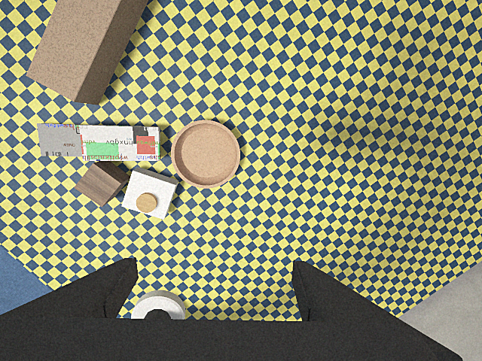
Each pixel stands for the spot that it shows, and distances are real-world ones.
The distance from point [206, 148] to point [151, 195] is 108 mm.
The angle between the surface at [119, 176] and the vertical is 0°.
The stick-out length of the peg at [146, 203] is 8 mm.
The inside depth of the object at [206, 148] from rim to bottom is 19 mm.
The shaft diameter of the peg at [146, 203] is 29 mm.
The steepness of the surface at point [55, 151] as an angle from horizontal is 0°.
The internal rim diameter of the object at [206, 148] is 93 mm.
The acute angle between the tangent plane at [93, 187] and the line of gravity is 90°.
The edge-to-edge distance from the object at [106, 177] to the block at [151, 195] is 6 mm.
